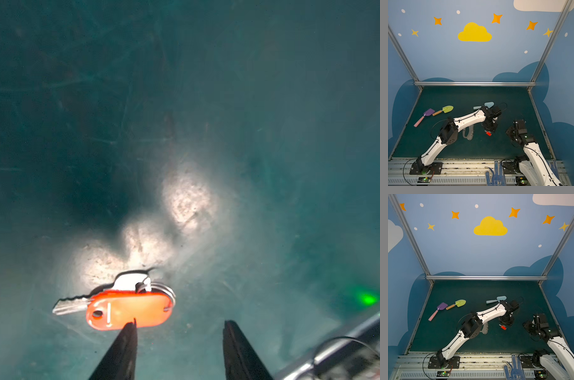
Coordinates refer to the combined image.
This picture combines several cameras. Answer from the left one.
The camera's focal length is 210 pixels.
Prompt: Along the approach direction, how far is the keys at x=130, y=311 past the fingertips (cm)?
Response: 2.6

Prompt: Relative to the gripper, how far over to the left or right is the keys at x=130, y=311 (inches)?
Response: left: 1.1

